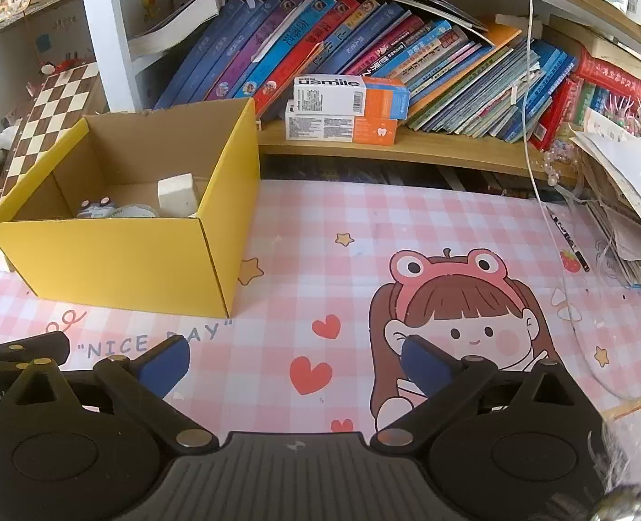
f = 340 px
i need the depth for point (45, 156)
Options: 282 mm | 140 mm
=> 282 mm
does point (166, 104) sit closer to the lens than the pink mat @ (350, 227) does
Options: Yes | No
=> No
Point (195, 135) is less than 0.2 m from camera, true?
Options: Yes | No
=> No
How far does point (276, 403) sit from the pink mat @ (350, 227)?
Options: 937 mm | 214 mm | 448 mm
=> 214 mm
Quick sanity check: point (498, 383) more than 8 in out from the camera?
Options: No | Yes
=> No
